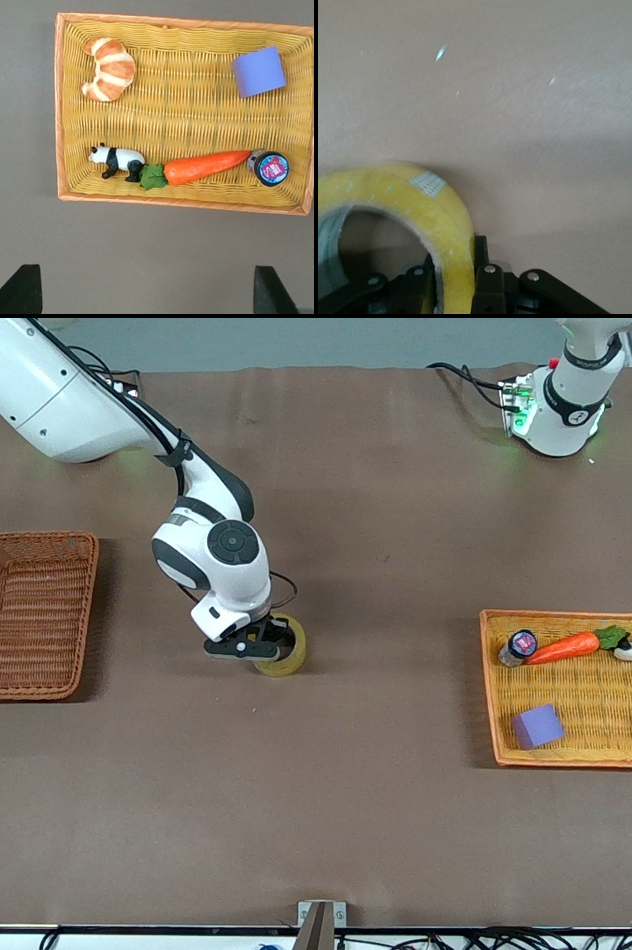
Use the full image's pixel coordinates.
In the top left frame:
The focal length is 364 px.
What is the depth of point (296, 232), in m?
0.629
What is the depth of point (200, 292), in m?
0.644
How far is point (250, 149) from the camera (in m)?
0.608
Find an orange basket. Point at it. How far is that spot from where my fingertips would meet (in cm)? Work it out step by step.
Where the fingertips would meet: pixel (147, 287), depth ≈ 16.4 cm
Orange basket: pixel (312, 119), depth ≈ 54.3 cm
Ahead = object depth − fingertip depth = 54.3 − 16.4 = 37.9 cm
Right of the fingertips ≈ 22.4 cm
Down from the fingertips ≈ -11.0 cm
Straight-line distance = √(ahead² + right² + down²) = √(37.9² + 22.4² + (-11.0)²) = 45.4 cm
